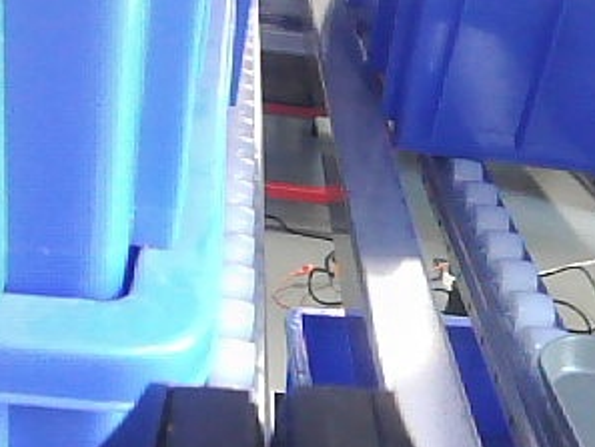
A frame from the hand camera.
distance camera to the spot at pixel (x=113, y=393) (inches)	8.0
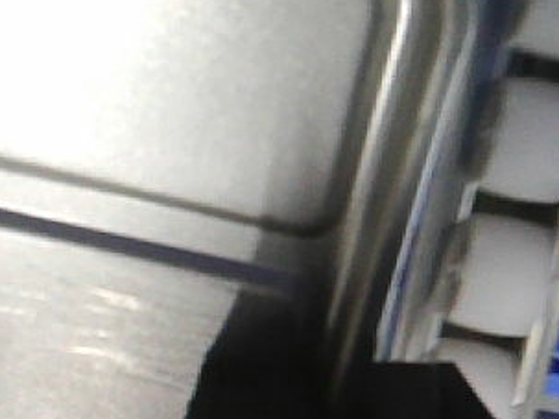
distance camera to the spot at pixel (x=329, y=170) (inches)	4.4
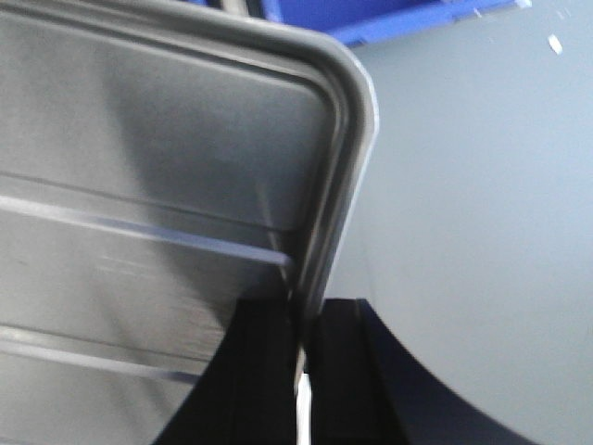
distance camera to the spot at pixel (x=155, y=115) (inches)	4.0
